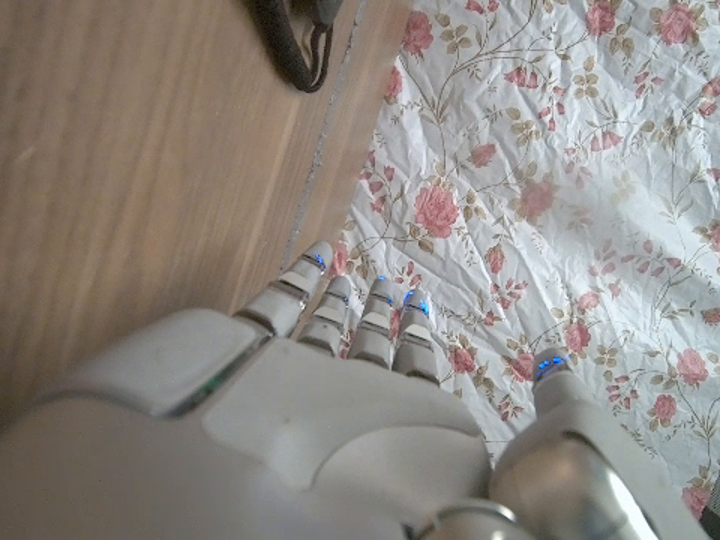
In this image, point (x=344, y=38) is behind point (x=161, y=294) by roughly 4.7 inches.
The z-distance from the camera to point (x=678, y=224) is 20.2 inches.
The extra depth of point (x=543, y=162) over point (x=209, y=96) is 14.8 inches.
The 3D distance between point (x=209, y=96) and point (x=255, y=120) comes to 1.7 inches.
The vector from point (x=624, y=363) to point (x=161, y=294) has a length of 27.0 inches.
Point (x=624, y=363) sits 21.0 inches from the camera.
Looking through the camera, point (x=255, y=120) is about 7.7 inches away.
